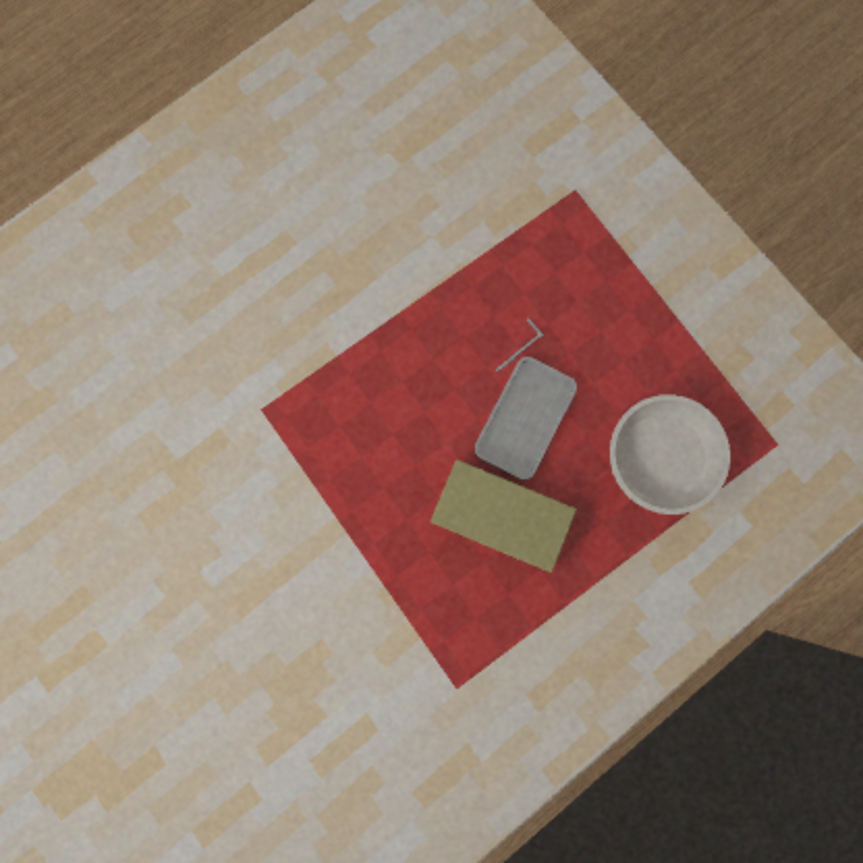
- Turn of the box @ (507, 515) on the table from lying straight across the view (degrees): 23
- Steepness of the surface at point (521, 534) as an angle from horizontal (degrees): 0
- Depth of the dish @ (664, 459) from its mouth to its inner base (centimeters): 2.1
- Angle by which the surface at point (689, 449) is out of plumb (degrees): 89
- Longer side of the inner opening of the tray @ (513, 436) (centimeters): 7.8
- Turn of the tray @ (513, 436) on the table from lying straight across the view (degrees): 62
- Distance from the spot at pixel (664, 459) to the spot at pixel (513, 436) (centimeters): 11.1
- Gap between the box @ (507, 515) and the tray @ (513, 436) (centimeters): 0.6
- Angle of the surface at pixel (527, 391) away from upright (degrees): 90
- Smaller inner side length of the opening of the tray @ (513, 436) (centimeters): 4.3
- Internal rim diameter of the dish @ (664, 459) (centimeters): 7.7
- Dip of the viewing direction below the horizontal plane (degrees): 82
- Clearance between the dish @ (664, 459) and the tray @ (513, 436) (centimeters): 3.8
